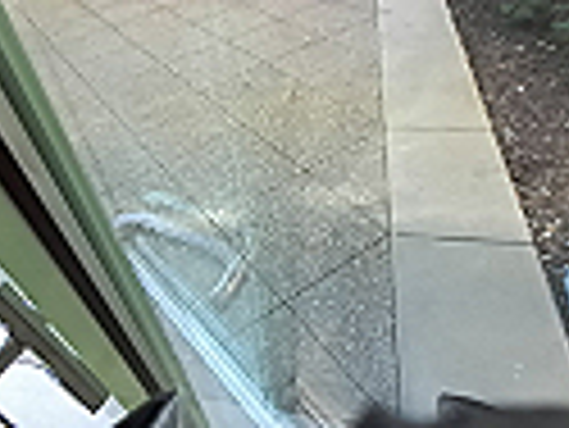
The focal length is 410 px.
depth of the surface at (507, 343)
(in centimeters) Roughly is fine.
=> 113
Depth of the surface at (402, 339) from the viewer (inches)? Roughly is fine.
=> 45
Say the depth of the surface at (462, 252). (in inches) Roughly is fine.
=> 52
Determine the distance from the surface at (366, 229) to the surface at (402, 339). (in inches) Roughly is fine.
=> 15
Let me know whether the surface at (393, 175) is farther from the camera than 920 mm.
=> yes
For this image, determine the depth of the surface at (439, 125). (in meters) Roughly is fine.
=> 1.74
